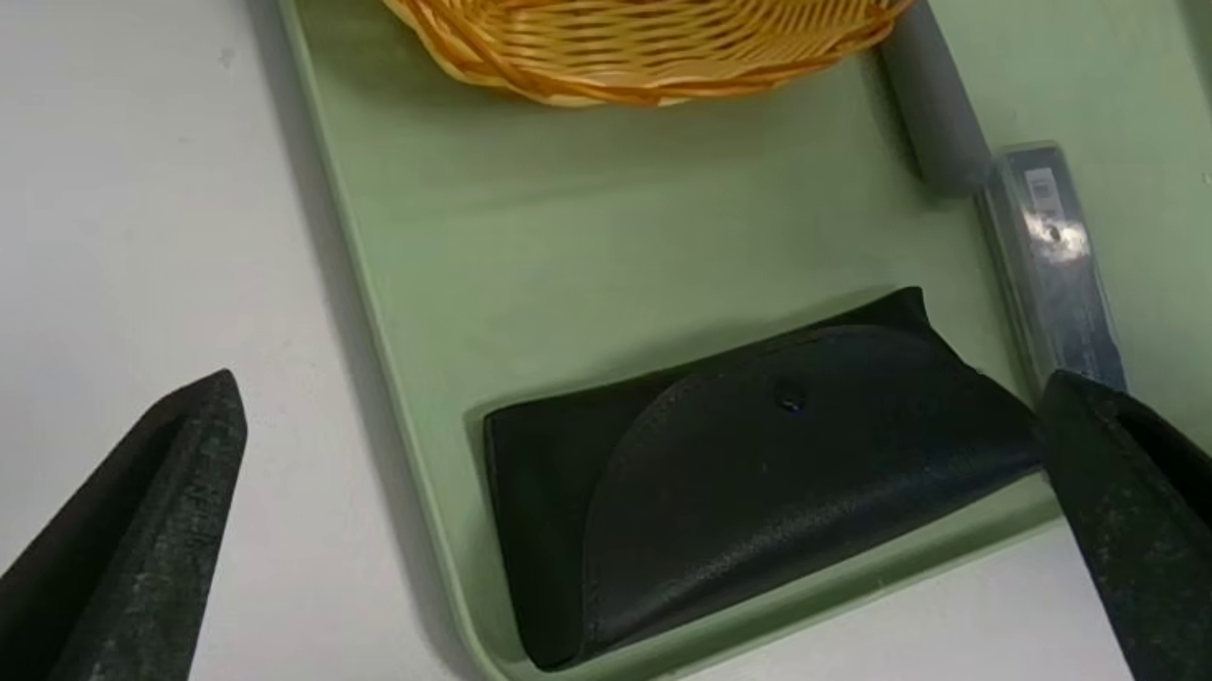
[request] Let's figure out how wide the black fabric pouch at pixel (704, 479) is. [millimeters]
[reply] I'd say 65 millimeters.
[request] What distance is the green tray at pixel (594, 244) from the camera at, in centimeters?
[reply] It's roughly 32.2 centimeters from the lens.
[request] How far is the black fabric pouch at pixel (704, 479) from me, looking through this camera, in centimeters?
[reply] About 28.4 centimeters from the camera.
